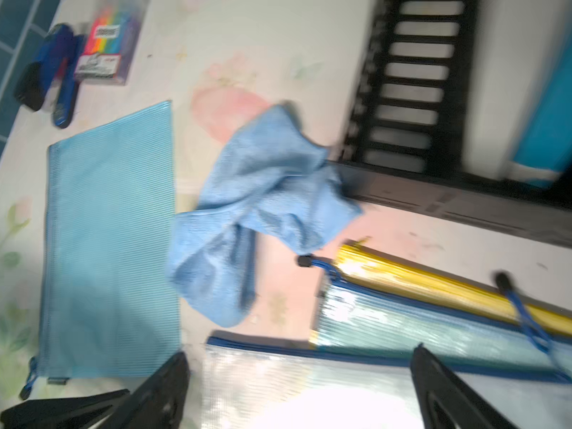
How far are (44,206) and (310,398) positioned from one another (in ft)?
1.62

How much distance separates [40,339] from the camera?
14.27 inches

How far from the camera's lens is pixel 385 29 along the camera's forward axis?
0.28 metres

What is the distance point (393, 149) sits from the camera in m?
0.26

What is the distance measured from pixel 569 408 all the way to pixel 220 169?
38.2 centimetres

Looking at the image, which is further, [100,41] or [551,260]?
[100,41]

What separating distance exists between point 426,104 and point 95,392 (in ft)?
1.73

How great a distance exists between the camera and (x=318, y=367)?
9.67 inches

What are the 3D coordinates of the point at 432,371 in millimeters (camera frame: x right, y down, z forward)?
(50, 50, 79)

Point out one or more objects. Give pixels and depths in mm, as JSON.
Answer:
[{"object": "crumpled blue cloth", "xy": [262, 208], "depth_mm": 267}]

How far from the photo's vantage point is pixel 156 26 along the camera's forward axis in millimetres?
402

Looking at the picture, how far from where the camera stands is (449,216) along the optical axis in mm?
224

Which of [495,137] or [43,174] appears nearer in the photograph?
[495,137]

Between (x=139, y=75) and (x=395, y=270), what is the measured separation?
0.46m

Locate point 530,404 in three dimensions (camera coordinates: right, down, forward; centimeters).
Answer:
(20.4, 14.8, 19.1)

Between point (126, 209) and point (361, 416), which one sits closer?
point (361, 416)

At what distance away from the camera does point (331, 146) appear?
0.28m

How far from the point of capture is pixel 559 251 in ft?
0.67
